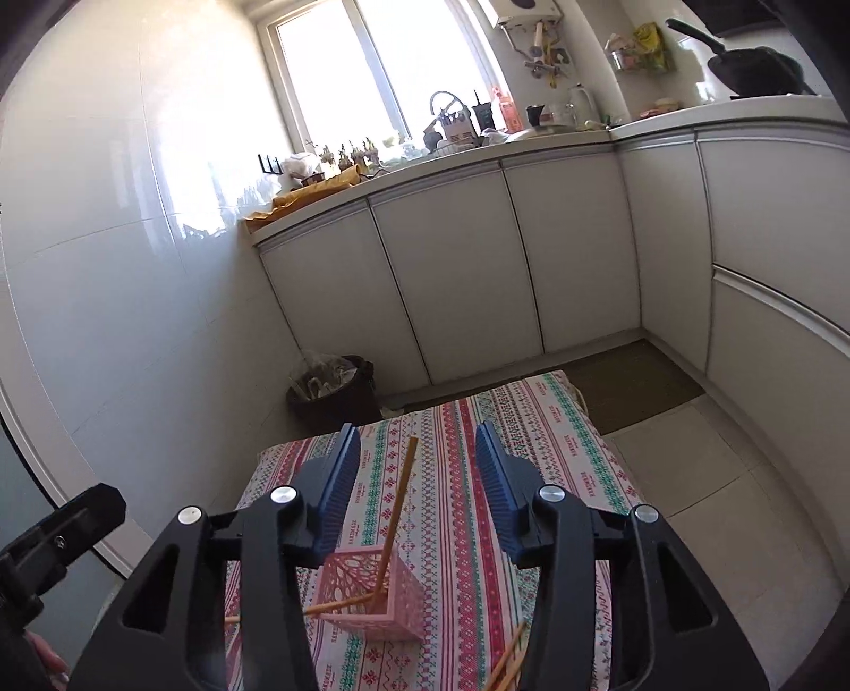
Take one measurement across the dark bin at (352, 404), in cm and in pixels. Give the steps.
Physical span ≈ 25.7 cm
Edge pixels: (288, 405), (373, 385)
Apparent span = √((373 − 288)² + (405 − 385)²) = 87 px
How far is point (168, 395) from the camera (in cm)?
50.1
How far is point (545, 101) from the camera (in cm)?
109.3
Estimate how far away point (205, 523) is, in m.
0.06
